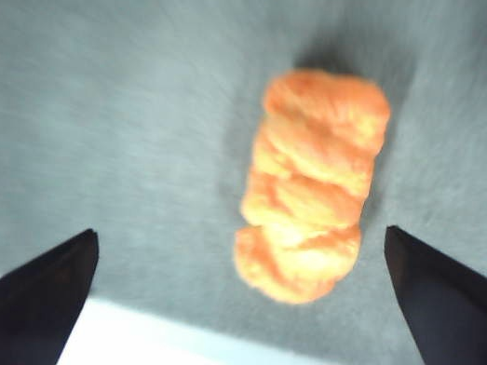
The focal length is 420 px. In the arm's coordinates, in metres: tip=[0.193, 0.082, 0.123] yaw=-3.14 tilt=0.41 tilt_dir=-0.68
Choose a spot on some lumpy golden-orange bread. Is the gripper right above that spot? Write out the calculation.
Lumpy golden-orange bread: pixel (319, 139)
Where the gripper would land: (290, 192)
Offset right in the picture ≈ 0.012 m
Offset up in the picture ≈ 0.024 m
Picture right, in the arm's axes = (cos(yaw), sin(yaw)) = (cos(-3.14), sin(-3.14)) = (-1.000, -0.002)
Picture up, in the arm's axes = (-sin(yaw), cos(yaw)) = (0.002, -1.000)
Move = offset right × picture right + offset up × picture up = 0.012 × (-1.000, -0.002) + 0.024 × (0.002, -1.000) = (-0.012, -0.024) m
Goal = tip + move = (0.193, 0.082) + (-0.012, -0.024) = (0.181, 0.058) m
Length of the move = √((-0.012)² + (-0.024)²) = 0.027 m
Lined up (within 0.02 m)? 0.027 ≥ 0.02, so no
